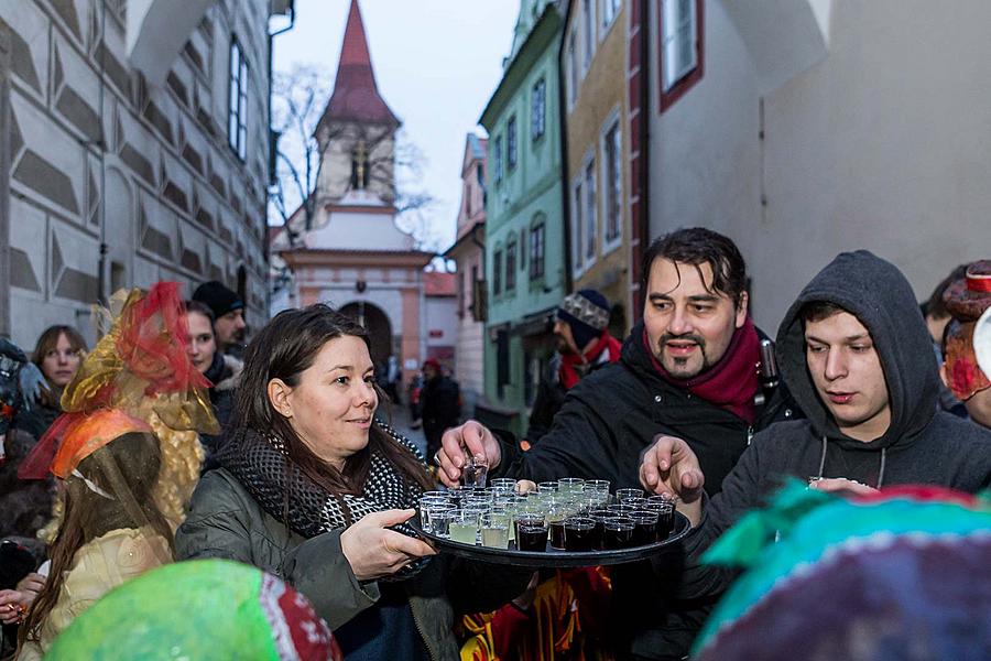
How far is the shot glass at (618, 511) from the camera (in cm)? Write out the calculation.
Opposite edges: (606, 507), (635, 510)
Physical span ≈ 6.8 cm
Apparent span = √((635 - 606)² + (510 - 507)²) = 29 px
Focal length ≈ 870 px
Depth = focal length × physical span / apparent span = 870 × 6.8 / 29 = 204.0 cm
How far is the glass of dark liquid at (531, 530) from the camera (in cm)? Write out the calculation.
Opposite edges: (532, 513), (532, 551)
Physical span ≈ 8.4 cm
Apparent span = 551 - 513 = 38 px
Depth = focal length × physical span / apparent span = 870 × 8.4 / 38 = 192.3 cm
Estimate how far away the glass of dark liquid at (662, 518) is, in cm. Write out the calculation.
Opposite edges: (653, 495), (667, 538)
Physical span ≈ 10.3 cm
Apparent span = √((667 - 653)² + (538 - 495)²) = 45 px
Depth = focal length × physical span / apparent span = 870 × 10.3 / 45 = 199.1 cm
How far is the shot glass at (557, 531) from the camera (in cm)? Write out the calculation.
Opposite edges: (556, 514), (556, 549)
Physical span ≈ 8.1 cm
Apparent span = 549 - 514 = 35 px
Depth = focal length × physical span / apparent span = 870 × 8.1 / 35 = 201.3 cm
